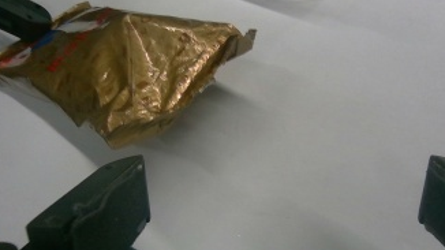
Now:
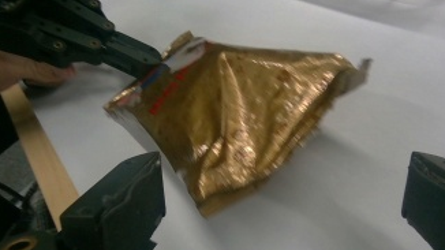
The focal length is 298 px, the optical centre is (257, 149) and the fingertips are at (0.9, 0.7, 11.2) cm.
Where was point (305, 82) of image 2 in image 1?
[202, 44]
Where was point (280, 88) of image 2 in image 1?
[181, 47]
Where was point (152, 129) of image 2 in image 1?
[49, 86]
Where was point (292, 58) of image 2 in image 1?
[192, 24]
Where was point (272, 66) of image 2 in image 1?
[174, 29]
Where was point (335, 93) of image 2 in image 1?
[227, 53]
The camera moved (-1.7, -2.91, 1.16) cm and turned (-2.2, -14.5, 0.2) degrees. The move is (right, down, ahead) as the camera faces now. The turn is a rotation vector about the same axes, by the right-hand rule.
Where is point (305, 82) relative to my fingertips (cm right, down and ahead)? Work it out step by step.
In image 1: (202, 44)
Lens distortion: small
Corrected for the turn = (202, 44) rotated by (2.2, 14.5, -0.2) degrees = (277, 33)
Parallax in y = 33 - 82 = -49 px
Pixels from centre = 33 - 149 = -116 px
Depth = (focal length * move down - pixels from centre * move ahead) / parallax = (298 * (-2.91) - (-116) * 1.16) / (-49) = (-867.18 - (-134.56)) / (-49) = -732.62 / (-49) = 15.0 cm
Right of the camera = (x - centre x) * depth / focal length = (305 - 257) * 15.0 / 298 = 2.4 cm
Down from the camera = (y - centre y) * depth / focal length = (82 - 149) * 15.0 / 298 = -3.4 cm
Offset = (right, down, depth) - fingertips = (2.4, -3.4, 15.0) - (0.9, 0.7, 11.2) = (1.5, -4.1, 3.8) cm
Is that point where the fingertips would close? no
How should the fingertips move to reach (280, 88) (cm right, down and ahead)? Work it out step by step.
In image 1: (181, 47)
Lens distortion: small
Corrected for the turn = (181, 47) rotated by (2.2, 14.5, -0.2) degrees = (257, 38)
Parallax in y = 38 - 88 = -50 px
Pixels from centre = 38 - 149 = -111 px
Depth = (focal length * move down - pixels from centre * move ahead) / parallax = (298 * (-2.91) - (-111) * 1.16) / (-50) = (-867.18 - (-128.76)) / (-50) = -738.42 / (-50) = 14.8 cm
Right of the camera = (x - centre x) * depth / focal length = (280 - 257) * 14.8 / 298 = 1.1 cm
Down from the camera = (y - centre y) * depth / focal length = (88 - 149) * 14.8 / 298 = -3.0 cm
Offset = (right, down, depth) - fingertips = (1.1, -3.0, 14.8) - (0.9, 0.7, 11.2) = (0.2, -3.7, 3.6) cm
Is that point where the fingertips would close? no
